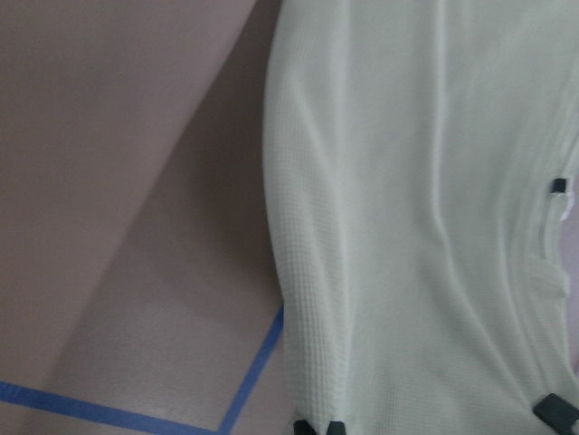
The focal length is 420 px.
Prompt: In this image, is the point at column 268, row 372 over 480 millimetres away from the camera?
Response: No

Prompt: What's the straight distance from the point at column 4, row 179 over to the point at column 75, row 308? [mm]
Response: 75 millimetres

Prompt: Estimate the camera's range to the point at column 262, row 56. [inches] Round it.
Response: 10 inches

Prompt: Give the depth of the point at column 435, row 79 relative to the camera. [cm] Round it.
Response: 31 centimetres

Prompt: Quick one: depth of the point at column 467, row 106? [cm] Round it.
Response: 33 centimetres

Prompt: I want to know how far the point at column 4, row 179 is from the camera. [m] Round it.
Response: 0.21 metres

